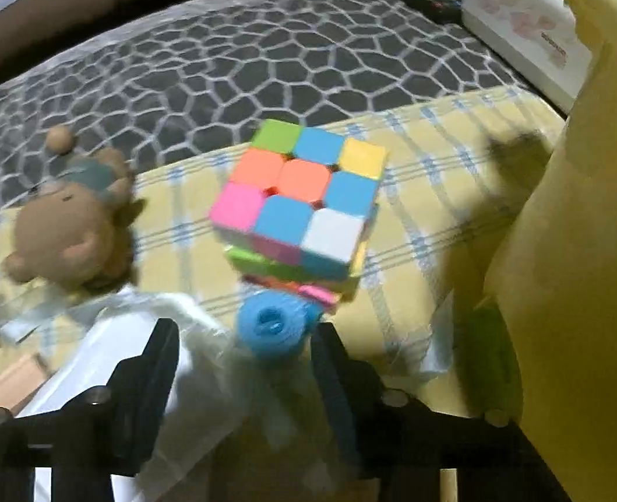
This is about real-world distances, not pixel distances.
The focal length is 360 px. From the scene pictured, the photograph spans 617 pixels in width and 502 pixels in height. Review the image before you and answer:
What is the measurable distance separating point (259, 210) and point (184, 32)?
284 millimetres

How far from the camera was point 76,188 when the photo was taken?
0.455 feet

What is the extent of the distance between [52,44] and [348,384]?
38.23 inches

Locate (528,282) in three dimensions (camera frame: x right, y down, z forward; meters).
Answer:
(0.072, 0.011, 0.100)

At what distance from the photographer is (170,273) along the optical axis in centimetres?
17.6

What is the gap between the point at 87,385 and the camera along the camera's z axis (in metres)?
0.14

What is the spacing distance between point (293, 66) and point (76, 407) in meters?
0.27

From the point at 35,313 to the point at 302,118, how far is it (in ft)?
0.67

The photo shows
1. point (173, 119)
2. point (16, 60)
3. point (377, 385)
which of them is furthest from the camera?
point (16, 60)

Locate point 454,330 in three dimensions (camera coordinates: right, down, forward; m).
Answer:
(0.069, 0.037, 0.156)

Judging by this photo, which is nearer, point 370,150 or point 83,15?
point 370,150

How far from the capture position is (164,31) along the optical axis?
30.3cm

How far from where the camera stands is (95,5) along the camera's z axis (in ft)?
1.89

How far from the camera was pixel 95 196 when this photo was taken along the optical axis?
14.6cm

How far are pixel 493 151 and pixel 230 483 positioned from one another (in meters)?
0.23

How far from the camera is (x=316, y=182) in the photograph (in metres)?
0.13

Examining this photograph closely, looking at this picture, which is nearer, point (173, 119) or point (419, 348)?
point (419, 348)

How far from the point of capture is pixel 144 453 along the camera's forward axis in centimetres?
7.0

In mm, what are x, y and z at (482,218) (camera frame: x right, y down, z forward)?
(98, -17, 184)

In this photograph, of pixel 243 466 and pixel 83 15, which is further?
pixel 83 15

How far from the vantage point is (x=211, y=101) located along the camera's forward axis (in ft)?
0.79

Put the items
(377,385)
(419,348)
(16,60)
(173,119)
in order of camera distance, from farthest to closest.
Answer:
(16,60)
(173,119)
(419,348)
(377,385)
